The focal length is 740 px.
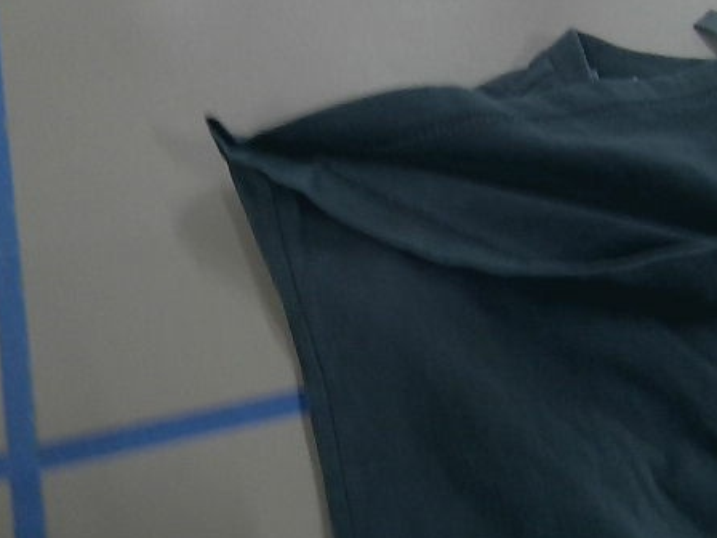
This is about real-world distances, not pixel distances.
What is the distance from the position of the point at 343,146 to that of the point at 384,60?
0.063 meters

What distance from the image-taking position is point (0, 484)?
10.09 inches

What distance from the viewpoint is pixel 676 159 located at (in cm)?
33.2

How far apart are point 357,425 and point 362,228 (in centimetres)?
7.9

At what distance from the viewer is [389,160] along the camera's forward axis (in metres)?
0.309

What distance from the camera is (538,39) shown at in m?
0.364

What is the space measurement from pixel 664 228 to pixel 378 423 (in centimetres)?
15.0

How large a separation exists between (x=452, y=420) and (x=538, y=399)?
3.5 centimetres

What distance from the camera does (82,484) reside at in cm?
25.9

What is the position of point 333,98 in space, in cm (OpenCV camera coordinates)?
(-1.1, -7.6, 33.5)

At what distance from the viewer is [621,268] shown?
11.74 inches

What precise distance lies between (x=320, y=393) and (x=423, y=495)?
0.174 ft

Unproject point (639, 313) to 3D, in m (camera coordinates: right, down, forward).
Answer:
(0.114, 0.018, 0.296)

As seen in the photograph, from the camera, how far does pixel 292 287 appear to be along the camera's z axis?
0.292 m

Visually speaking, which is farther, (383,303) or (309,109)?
(309,109)

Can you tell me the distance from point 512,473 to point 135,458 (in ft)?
0.439

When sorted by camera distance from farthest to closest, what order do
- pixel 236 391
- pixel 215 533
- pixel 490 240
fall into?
pixel 490 240, pixel 236 391, pixel 215 533

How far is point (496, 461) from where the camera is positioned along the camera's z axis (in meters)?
0.264

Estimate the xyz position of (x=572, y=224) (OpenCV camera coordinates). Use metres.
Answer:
(0.090, -0.018, 0.309)

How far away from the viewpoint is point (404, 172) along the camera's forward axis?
309mm

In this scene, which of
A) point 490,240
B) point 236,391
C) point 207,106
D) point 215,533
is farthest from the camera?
point 207,106

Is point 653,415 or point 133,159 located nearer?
point 653,415
